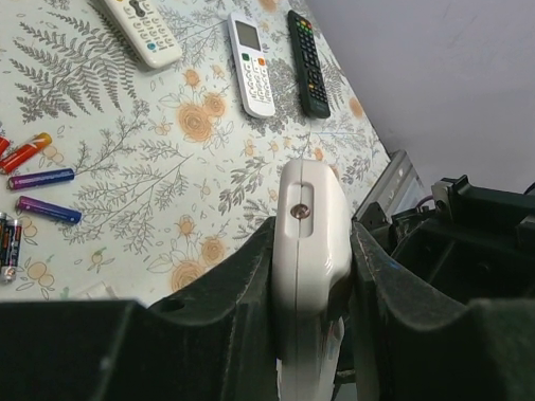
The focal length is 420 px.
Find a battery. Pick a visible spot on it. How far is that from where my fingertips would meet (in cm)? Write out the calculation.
Where the fingertips would meet: pixel (316, 228), depth ≈ 14.9 cm
Battery: pixel (14, 228), depth ≈ 28.8 cm
Ahead = object depth − fingertip depth = 28.8 − 14.9 = 13.9 cm
Right of the fingertips ≈ -21.3 cm
Down from the fingertips ≈ 1.7 cm
Straight-line distance = √(ahead² + right² + down²) = √(13.9² + (-21.3)² + 1.7²) = 25.5 cm
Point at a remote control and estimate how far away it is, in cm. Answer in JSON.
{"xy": [310, 79], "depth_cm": 62.3}
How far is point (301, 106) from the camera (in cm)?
62.2
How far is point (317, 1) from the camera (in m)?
0.764
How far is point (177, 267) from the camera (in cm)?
38.6
